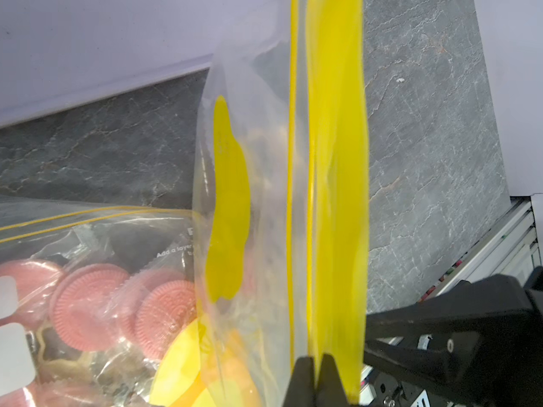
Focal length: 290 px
To center the gripper on the yellow zip strip at column 143, row 210, go left or right?
left
Along the approach axis, how far is the yellow zip strip at column 143, row 210 ahead of the jaws (millimetres)? No need to be exact.
about 112 mm
How far is the ziploc bag at column 48, row 364 from where the fingertips are (millimetres)? No need to be exact.
about 146 mm
